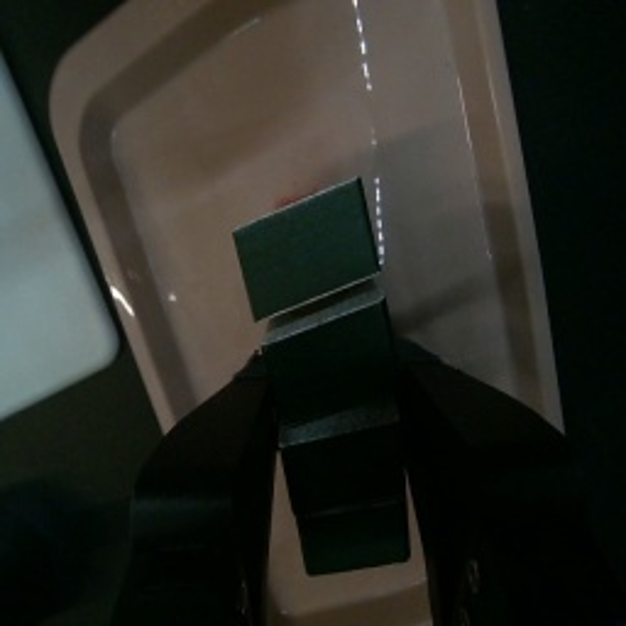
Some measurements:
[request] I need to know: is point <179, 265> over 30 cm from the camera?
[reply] No.
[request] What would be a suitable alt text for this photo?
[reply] Dark green, flat-sided shapes between black gripper fingers over a pale pink tray in dim light.
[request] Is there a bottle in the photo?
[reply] No, there isn't
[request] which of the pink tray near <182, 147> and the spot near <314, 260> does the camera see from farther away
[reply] The pink tray.
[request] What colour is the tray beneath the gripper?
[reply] Pale pink
